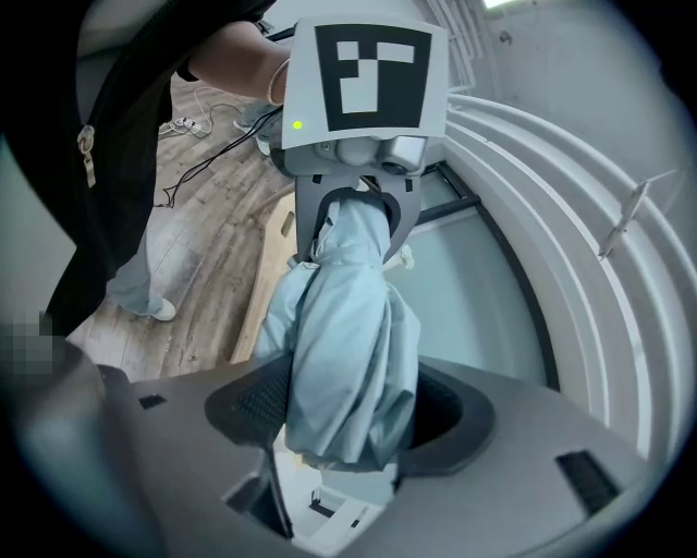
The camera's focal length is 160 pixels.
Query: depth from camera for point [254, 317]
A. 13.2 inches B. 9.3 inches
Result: A.
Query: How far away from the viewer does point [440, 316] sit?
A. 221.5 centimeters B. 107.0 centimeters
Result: B.
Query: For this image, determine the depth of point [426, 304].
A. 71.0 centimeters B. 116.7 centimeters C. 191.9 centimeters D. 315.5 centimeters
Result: B.
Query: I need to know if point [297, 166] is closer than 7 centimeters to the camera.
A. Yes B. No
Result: B.
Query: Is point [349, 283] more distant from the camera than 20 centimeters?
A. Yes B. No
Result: B.
